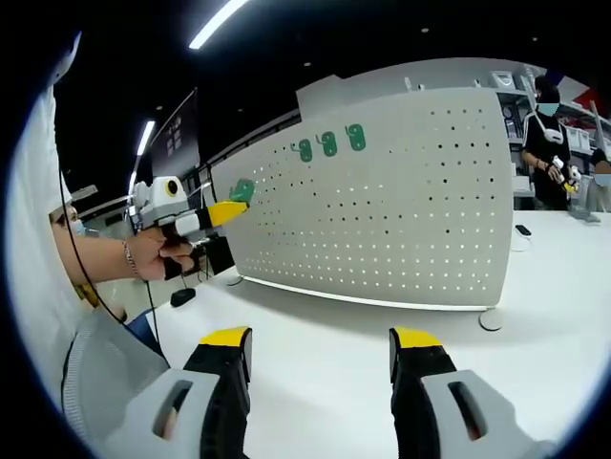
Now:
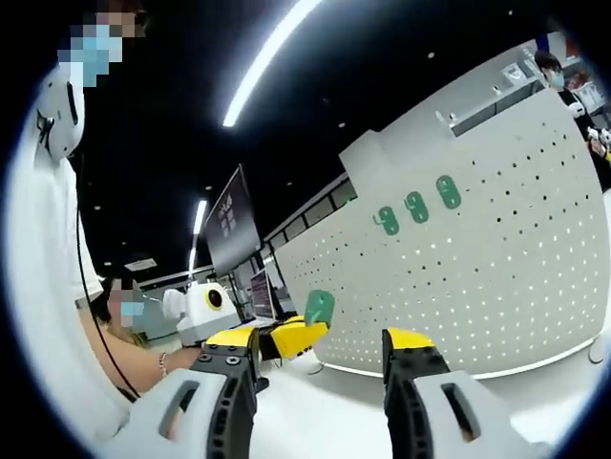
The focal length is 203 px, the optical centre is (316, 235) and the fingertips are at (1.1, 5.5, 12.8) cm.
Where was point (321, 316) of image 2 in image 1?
[242, 197]
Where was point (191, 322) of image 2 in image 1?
[152, 206]
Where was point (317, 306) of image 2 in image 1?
[240, 190]
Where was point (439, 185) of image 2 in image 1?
[350, 130]
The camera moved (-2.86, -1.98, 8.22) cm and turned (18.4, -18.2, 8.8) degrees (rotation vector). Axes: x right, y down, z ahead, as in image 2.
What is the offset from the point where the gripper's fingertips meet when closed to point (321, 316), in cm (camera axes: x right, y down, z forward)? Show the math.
In image 1: (242, 197)
Lens distortion: too large to triangulate
Depth ≈ 17.0 cm
Right of the camera ≈ 0.4 cm
Down from the camera ≈ 7.3 cm
Offset = (right, down, depth) - fingertips = (0.4, 7.3, 17.0) - (1.1, 5.5, 12.8) = (-0.7, 1.8, 4.2) cm
Is that point where the fingertips would close? no
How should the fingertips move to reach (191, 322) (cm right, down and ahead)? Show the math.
In image 1: (152, 206)
Lens distortion: too large to triangulate
Depth ≈ 17.2 cm
Right of the camera ≈ -13.5 cm
Down from the camera ≈ 9.4 cm
Offset = (right, down, depth) - fingertips = (-13.5, 9.4, 17.2) - (1.1, 5.5, 12.8) = (-14.6, 3.9, 4.4) cm
Is that point where the fingertips would close? no
